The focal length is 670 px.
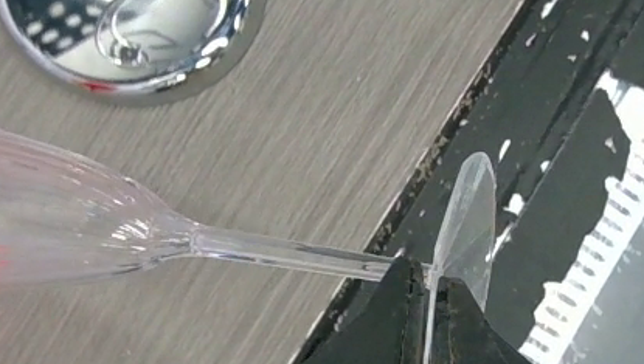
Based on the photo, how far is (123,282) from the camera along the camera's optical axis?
16.07 inches

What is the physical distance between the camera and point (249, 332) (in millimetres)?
402

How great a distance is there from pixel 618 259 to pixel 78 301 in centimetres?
31.9

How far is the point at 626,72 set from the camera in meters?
0.395

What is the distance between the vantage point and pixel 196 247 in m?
0.182

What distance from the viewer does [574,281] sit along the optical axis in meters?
0.388

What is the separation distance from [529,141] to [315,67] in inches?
5.39

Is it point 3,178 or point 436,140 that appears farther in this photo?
point 436,140

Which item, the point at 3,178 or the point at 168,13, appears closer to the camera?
the point at 3,178

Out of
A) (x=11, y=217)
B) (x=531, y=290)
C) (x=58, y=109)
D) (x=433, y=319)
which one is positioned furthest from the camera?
(x=58, y=109)

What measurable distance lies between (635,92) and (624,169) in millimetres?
50

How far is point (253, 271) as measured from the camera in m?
0.404

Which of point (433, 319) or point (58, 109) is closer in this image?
point (433, 319)

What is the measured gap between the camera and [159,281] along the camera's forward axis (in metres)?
0.407

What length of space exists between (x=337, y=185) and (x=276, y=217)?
0.040 m

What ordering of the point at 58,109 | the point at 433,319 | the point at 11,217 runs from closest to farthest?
the point at 433,319
the point at 11,217
the point at 58,109

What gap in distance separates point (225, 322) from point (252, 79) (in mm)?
143

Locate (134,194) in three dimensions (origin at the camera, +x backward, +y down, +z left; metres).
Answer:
(-0.187, 0.003, 0.048)

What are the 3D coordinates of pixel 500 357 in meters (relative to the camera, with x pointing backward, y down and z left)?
(-0.091, 0.025, -0.025)

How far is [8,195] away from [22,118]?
0.254m

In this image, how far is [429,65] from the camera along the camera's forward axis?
0.406 meters

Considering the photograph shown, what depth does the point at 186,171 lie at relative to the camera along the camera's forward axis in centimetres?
41.1

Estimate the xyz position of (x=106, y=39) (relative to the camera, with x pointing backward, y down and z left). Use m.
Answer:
(-0.398, -0.078, 0.115)
